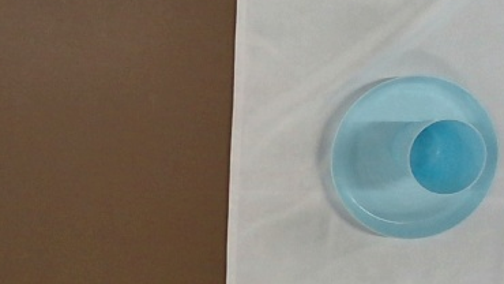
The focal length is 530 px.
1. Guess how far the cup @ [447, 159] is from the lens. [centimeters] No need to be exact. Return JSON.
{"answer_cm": 57}
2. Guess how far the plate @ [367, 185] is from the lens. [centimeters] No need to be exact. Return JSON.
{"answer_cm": 60}
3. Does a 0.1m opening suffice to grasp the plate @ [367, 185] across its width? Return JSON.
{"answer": false}
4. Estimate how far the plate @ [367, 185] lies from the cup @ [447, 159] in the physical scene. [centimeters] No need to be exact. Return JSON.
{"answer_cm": 9}
